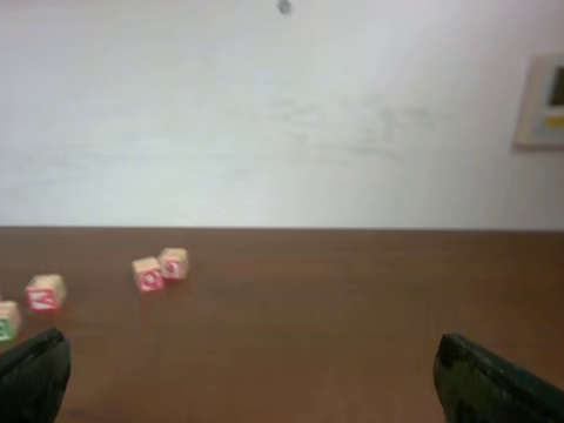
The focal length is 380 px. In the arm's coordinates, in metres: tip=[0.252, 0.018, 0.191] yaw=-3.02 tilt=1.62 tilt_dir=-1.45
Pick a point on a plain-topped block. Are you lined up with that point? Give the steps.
Plain-topped block: at (46, 288)
Spot straight below the gripper: below the picture
Error right in the picture ≈ -0.247 m
Error up in the picture ≈ 0.300 m
Picture right, in the arm's axes = (cos(yaw), sin(yaw)) = (cos(-3.02), sin(-3.02)) = (-0.993, -0.121)
Picture up, in the arm's axes = (-sin(yaw), cos(yaw)) = (0.121, -0.993)
Move = error right · picture right + error up · picture up = -0.247 · (-0.993, -0.121) + 0.300 · (0.121, -0.993) = (0.282, -0.268) m
Target = tip + move = (0.252, 0.018) + (0.282, -0.268) = (0.534, -0.250) m
Distance to move = √(0.282² + (-0.268)²) = 0.389 m
Lined up (within 0.02 m)? 0.389 ≥ 0.02, so no
